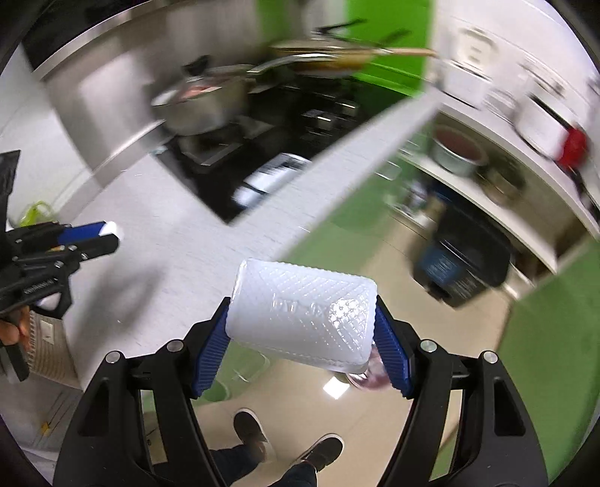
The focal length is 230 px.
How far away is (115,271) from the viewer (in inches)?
12.57

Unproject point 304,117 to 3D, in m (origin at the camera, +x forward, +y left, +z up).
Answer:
(0.516, -0.011, 0.313)

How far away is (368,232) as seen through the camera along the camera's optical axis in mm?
752

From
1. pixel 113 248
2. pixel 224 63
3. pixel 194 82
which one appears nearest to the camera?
pixel 113 248

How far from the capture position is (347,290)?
102 mm

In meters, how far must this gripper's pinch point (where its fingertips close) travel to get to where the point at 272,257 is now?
0.192

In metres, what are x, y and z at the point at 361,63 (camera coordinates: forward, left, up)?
(0.488, -0.174, 0.507)

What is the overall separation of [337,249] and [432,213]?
878 mm

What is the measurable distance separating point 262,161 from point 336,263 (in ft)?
1.161

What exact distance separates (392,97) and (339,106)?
26.8cm

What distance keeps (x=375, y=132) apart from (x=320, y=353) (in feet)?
1.715

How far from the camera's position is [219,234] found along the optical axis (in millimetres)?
344

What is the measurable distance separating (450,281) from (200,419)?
132.2 centimetres

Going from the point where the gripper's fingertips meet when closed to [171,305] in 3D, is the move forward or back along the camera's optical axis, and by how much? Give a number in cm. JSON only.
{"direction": "forward", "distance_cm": 15.4}

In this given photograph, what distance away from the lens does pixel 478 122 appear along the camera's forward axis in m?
0.554

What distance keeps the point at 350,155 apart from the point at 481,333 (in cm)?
117.0

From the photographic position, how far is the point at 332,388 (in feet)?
2.772

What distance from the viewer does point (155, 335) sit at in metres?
0.259

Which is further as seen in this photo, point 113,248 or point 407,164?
point 407,164

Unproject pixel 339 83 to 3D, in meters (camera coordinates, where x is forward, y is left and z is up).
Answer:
(0.636, -0.135, 0.537)

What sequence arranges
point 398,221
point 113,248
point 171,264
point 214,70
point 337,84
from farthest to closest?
point 398,221 → point 337,84 → point 214,70 → point 171,264 → point 113,248

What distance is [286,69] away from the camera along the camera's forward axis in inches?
27.42

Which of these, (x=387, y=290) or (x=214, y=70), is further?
(x=387, y=290)

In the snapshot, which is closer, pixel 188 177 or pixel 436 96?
pixel 188 177

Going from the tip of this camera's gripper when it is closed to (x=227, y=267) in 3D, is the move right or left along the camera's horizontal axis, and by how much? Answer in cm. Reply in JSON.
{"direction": "left", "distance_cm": 10.2}

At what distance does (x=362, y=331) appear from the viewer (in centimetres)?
9.2

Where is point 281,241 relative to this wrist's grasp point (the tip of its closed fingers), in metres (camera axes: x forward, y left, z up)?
(0.200, 0.028, 0.038)
